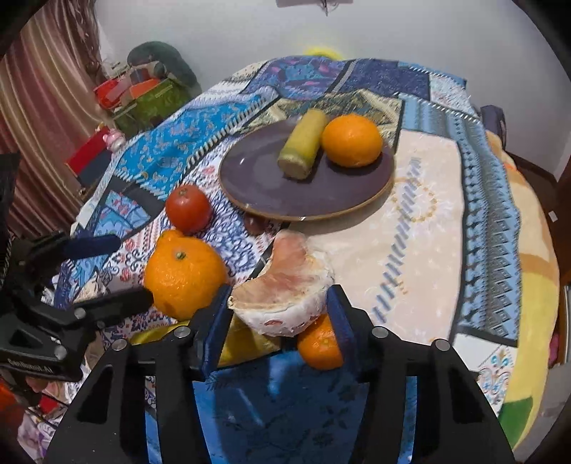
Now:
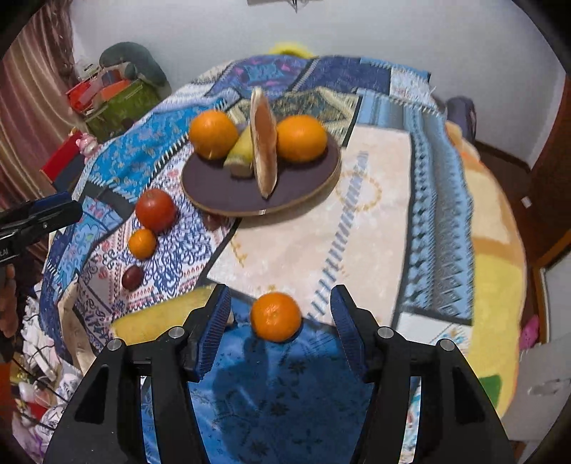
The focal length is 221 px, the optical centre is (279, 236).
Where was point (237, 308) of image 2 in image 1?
hidden
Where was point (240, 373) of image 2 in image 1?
[283, 400]
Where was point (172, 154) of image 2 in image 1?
[207, 149]
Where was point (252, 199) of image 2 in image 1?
[302, 201]
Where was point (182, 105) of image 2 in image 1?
[216, 102]
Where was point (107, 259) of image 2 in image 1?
[131, 259]
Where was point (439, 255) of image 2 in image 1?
[491, 272]
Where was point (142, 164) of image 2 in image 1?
[174, 159]
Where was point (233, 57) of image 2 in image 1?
[266, 57]
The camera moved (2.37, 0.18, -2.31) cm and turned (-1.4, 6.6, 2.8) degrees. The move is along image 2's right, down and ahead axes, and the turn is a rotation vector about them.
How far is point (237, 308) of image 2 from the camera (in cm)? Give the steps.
In image 1: hidden, so can't triangulate
Depth ≈ 17.2 cm
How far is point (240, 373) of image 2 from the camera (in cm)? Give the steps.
In image 1: (283, 400)
Lens distortion: too large to triangulate
Depth ≈ 14.3 cm
